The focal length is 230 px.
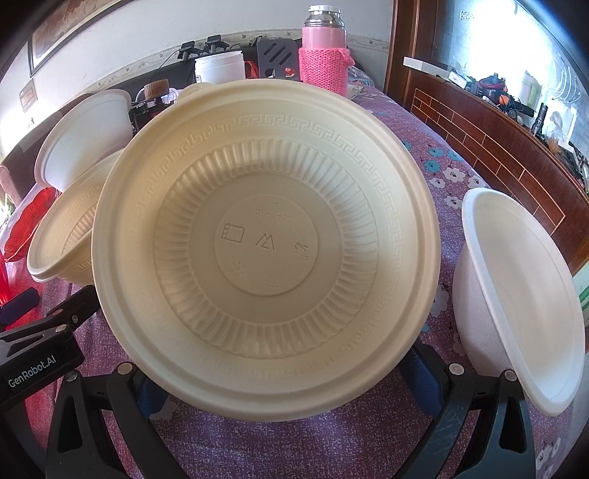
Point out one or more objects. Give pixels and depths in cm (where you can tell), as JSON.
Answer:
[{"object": "cream bowl", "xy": [265, 240], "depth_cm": 9.3}, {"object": "pink flask", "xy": [324, 51]}]

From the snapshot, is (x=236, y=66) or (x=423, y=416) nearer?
(x=423, y=416)

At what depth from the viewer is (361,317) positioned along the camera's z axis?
0.263 feet

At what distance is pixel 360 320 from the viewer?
80mm

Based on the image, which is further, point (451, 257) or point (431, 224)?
point (451, 257)

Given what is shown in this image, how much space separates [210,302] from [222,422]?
0.059m

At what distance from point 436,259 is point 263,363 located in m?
0.073

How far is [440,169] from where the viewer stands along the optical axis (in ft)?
0.664

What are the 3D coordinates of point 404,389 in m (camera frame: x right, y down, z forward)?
(0.057, 0.067, 0.088)

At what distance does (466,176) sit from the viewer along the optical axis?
190 millimetres

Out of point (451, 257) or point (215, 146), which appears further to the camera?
point (451, 257)

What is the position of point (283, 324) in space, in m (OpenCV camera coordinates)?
(-0.003, 0.027, 0.085)

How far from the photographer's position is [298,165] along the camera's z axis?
0.306 ft

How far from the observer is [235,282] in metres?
0.090

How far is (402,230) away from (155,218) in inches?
3.90

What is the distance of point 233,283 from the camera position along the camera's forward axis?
0.295ft

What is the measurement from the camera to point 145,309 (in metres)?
0.071

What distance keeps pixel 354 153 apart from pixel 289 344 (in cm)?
7.9
